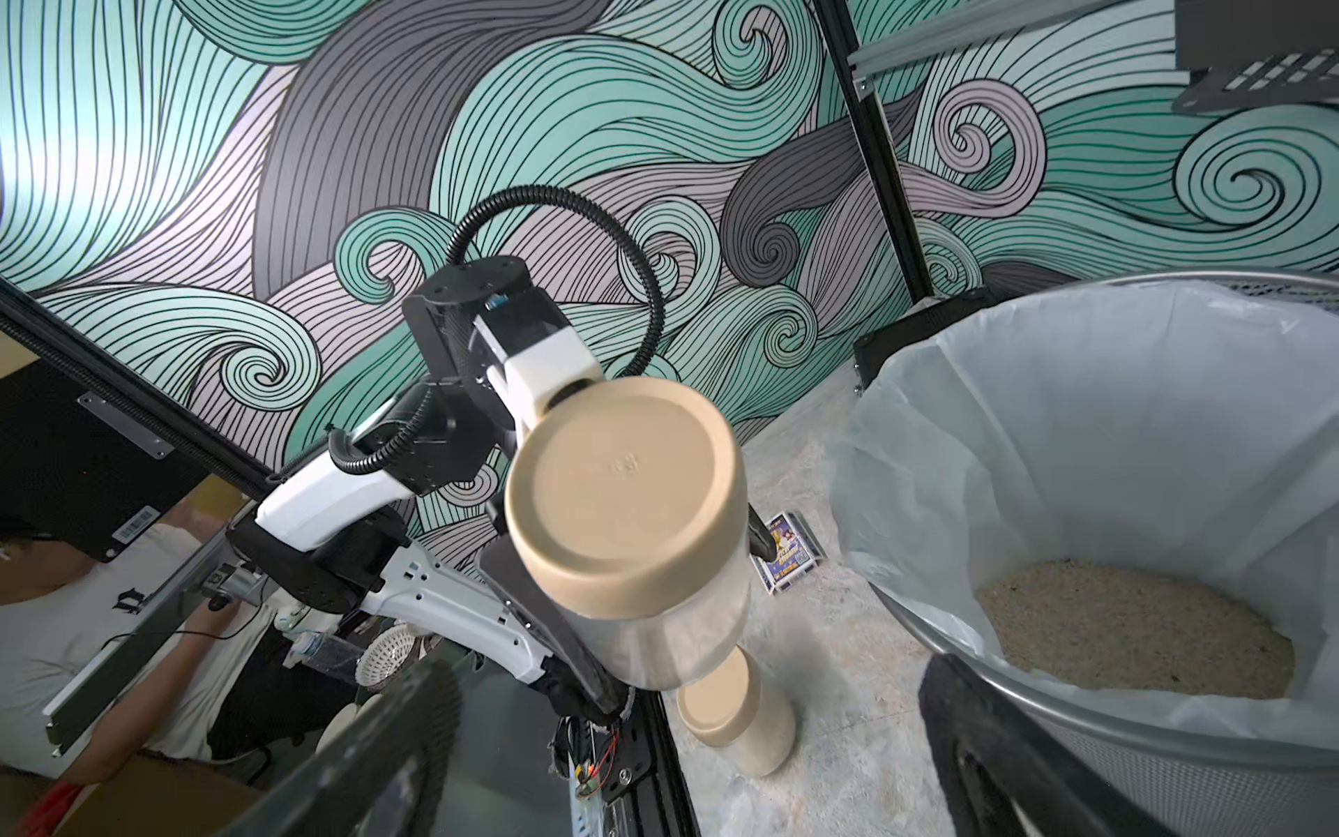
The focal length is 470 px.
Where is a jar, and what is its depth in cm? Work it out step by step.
Location: (736, 713)
Opposite edges: (708, 746), (776, 686)
Apparent size = √((776 - 708)² + (746 - 686)²) = 91 px
True size ≈ 8.5 cm
Distance from the camera = focal length × true size / apparent size = 470 × 8.5 / 91 = 43.9 cm
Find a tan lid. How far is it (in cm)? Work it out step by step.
Location: (625, 480)
Opposite edges: (573, 396), (684, 599)
Apparent size = √((684 - 573)² + (599 - 396)²) = 231 px
True size ≈ 7.7 cm
Distance from the camera = focal length × true size / apparent size = 470 × 7.7 / 231 = 15.7 cm
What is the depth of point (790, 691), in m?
0.512
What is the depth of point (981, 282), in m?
0.744
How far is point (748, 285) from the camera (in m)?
0.815
